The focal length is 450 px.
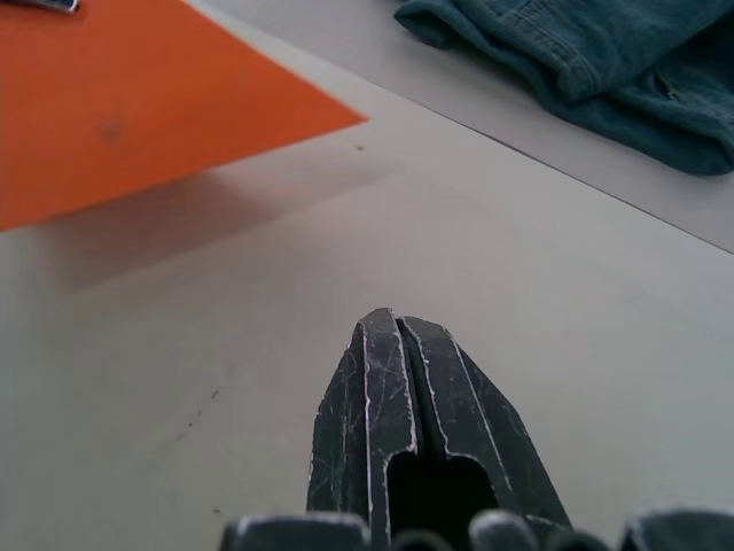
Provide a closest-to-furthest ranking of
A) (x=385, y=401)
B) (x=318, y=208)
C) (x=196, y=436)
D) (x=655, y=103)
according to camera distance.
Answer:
(x=385, y=401) → (x=196, y=436) → (x=318, y=208) → (x=655, y=103)

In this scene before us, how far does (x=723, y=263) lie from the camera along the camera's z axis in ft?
0.724

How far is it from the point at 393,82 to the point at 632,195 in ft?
0.525

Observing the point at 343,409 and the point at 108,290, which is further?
the point at 108,290

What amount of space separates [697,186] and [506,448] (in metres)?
0.273

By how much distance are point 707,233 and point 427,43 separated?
0.223m

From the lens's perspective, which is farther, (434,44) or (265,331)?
(434,44)

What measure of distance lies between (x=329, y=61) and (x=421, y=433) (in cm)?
29.2

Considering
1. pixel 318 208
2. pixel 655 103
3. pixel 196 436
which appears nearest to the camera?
pixel 196 436

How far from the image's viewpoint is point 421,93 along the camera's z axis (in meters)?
0.285

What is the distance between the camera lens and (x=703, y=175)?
0.872 feet

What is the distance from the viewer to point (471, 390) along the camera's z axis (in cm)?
6.7

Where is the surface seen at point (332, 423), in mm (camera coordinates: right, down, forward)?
(-5, 22, 64)

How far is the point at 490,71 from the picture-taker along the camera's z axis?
1.021ft

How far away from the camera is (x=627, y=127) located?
284 millimetres

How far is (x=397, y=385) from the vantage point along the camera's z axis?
0.219 feet

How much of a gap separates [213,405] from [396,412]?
10.4cm

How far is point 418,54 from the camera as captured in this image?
31.7 centimetres

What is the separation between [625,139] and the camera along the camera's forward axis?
0.280 m

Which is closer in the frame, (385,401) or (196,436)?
(385,401)

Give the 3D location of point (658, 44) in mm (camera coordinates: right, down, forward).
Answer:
(188, -146, 284)

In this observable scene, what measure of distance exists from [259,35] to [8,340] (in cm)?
25.6

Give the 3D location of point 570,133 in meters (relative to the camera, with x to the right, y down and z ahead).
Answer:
(0.126, -0.086, 0.276)
